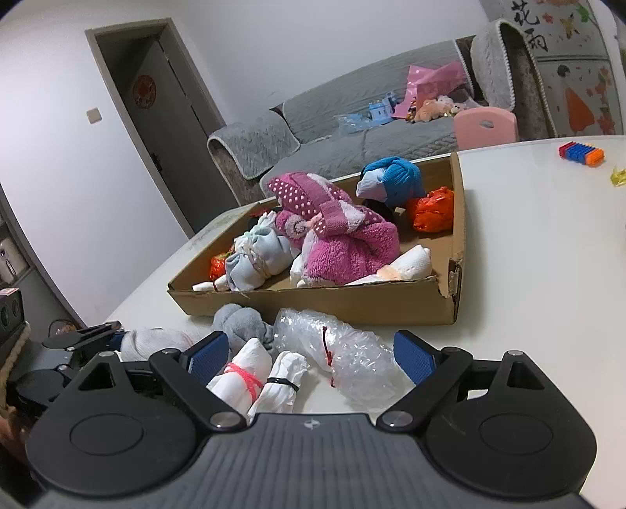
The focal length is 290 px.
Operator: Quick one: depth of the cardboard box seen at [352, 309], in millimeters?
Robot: 191
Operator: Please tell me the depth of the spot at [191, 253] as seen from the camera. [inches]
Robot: 23.6
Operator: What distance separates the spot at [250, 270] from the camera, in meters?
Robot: 0.301
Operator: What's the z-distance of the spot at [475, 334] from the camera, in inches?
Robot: 6.2
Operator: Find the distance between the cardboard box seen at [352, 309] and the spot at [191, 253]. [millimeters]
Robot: 504
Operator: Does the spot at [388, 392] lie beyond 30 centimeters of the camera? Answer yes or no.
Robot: No.
